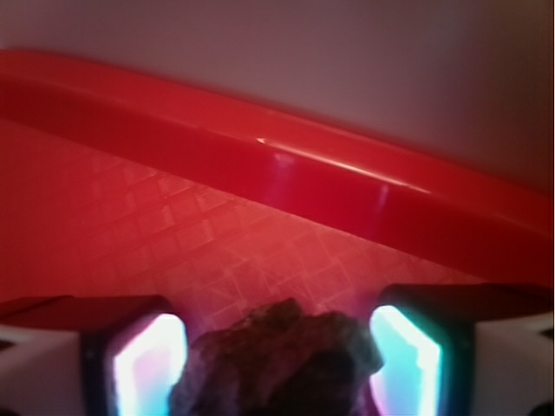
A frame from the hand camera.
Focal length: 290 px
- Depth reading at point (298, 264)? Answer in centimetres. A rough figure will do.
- I'd estimate 9 cm.
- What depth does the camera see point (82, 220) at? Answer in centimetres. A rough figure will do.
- It's roughly 10 cm from the lens.
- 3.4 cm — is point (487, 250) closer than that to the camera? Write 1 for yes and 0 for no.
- 0
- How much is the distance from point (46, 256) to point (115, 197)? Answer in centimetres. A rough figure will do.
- Close to 3 cm.
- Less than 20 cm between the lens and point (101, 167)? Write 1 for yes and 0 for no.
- 1
